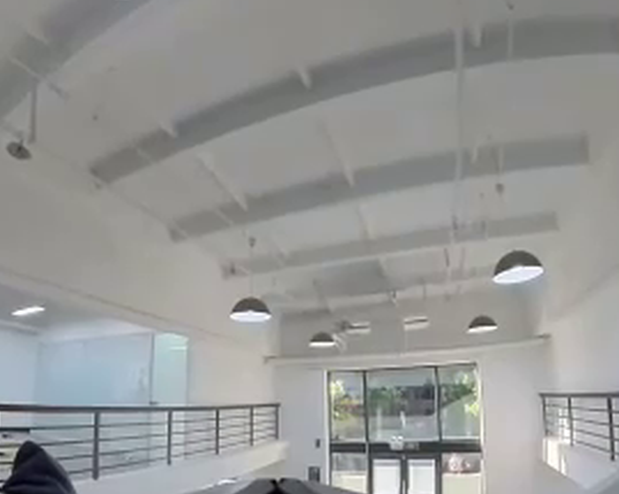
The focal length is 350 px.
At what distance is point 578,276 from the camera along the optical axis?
3896mm

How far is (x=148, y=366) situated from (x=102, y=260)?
230.4 cm

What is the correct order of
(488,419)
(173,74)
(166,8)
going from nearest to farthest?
(166,8) < (173,74) < (488,419)

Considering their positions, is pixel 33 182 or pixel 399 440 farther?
pixel 399 440

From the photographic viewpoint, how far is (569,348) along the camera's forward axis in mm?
4396

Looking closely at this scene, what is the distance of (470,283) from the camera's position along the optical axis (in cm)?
571.5

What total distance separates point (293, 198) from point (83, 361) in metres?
4.866

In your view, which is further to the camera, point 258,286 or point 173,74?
point 258,286

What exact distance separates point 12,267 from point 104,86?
5.687 ft

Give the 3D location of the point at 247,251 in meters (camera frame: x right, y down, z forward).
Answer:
(-0.911, 0.054, 5.124)

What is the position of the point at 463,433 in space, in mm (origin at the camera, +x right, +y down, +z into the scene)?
(2973, 3363, 5682)

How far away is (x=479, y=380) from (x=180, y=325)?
17.457 feet

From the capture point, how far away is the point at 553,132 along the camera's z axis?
301.9 centimetres

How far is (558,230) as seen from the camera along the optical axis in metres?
4.101

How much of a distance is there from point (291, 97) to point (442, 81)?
1176mm

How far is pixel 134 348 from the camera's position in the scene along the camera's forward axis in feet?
16.874

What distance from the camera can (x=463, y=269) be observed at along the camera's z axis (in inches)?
214.12

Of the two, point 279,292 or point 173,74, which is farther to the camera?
point 279,292

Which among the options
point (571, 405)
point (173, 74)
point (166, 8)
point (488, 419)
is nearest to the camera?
point (166, 8)

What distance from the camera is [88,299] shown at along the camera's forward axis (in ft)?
10.516

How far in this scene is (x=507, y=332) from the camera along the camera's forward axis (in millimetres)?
5770

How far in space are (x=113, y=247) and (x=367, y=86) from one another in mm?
3067

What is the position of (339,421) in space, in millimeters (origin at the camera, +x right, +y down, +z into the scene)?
(650, 3489, 6443)
